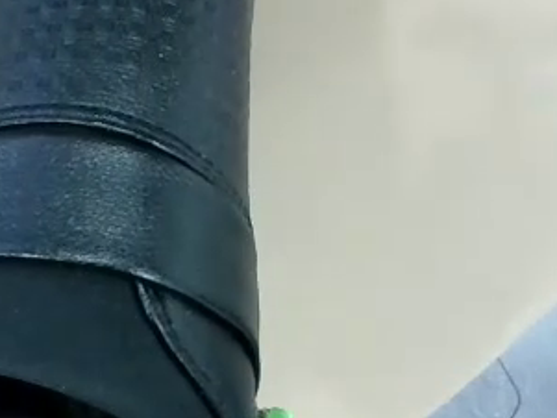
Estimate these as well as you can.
Q1. Find the distance between the shoe near [91, 139] and the camera.
A1. 101 millimeters

Q2. Find the distance between the spot at [97, 56] and the camera.
A2. 106 millimeters

Q3. Find the distance between the spot at [361, 100] and the camera.
A3. 350 millimeters

Q4. Find the distance between the spot at [406, 291] and the camera.
A4. 387 millimeters

Q5. Find the distance between the spot at [389, 254] and the camera.
A5. 379 millimeters

Q6. Find the distance between the spot at [41, 76] and the camera.
A6. 103 millimeters

Q7. Roughly how far is the spot at [361, 100] from the shoe near [91, 139] in the actual scene?
A7. 264 millimeters

Q8. Looking at this photo, is the spot at [526, 115] or the spot at [237, 313] farther from where the picture was taken?
A8. the spot at [526, 115]

